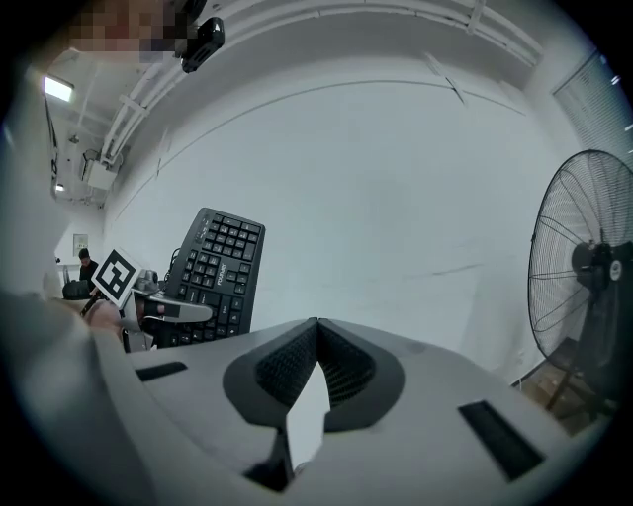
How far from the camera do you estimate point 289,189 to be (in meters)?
0.660

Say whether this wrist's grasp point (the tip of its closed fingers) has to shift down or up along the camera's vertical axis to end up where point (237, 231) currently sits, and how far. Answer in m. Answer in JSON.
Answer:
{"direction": "up", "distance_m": 0.092}

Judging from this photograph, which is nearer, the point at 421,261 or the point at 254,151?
the point at 421,261

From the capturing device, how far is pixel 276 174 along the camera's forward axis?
67.4 centimetres

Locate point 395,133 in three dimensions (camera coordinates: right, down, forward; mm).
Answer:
(371, -563, 568)

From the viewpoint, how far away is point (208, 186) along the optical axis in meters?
0.758

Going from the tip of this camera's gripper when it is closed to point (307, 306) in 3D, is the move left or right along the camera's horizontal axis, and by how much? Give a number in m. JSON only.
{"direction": "left", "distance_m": 0.043}

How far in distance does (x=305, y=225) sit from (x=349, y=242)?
0.205 m

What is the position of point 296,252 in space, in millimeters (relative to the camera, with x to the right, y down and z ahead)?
(-97, 11, 649)

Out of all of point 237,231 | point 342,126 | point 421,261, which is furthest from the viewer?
point 342,126

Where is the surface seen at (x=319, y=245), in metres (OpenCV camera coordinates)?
(0.007, -0.019, 0.630)

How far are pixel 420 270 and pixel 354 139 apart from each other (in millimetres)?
663

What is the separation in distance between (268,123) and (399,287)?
1.100 meters

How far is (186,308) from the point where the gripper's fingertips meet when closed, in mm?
212

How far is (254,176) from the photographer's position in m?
0.696

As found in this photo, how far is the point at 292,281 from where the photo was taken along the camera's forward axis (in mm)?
651

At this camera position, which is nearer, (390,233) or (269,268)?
(390,233)

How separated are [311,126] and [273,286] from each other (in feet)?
2.733

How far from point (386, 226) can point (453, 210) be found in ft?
1.103

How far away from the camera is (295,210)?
653mm

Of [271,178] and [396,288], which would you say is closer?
[396,288]

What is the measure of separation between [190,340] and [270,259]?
0.501m

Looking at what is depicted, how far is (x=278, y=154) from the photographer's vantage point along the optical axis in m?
0.675

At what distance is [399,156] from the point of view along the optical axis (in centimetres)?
56.7

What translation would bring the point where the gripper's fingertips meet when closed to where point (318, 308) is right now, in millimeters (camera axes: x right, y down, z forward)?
(9, 205, 521)

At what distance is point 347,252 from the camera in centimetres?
60.8

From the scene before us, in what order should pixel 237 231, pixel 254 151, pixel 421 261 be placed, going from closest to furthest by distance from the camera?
pixel 237 231 < pixel 421 261 < pixel 254 151
